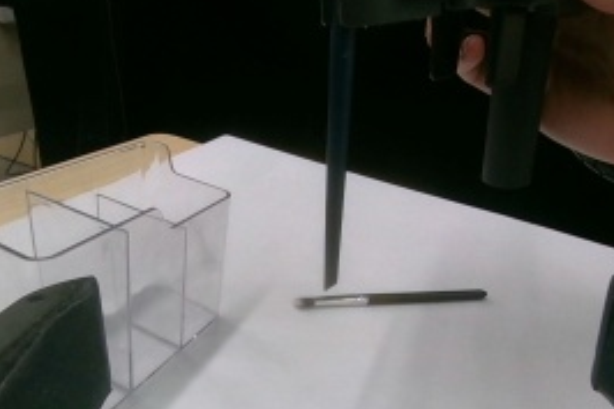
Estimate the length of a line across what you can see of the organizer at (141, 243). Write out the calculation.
Actual size ≈ 11.6 cm
Edges: (64, 163), (135, 388)
Size in the image = sqrt((135 - 64)^2 + (388 - 163)^2) = 236 px
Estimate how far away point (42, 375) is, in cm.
6.8
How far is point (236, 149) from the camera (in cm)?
58.9
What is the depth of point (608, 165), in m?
0.245
